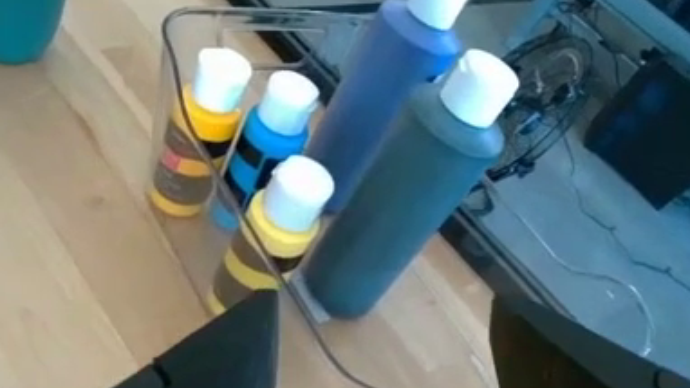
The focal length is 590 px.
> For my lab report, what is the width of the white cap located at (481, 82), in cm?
2.8 cm
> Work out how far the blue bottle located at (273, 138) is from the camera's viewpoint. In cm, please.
30.2 cm
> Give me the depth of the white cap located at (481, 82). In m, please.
0.247 m
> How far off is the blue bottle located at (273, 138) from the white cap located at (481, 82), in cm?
10.9 cm
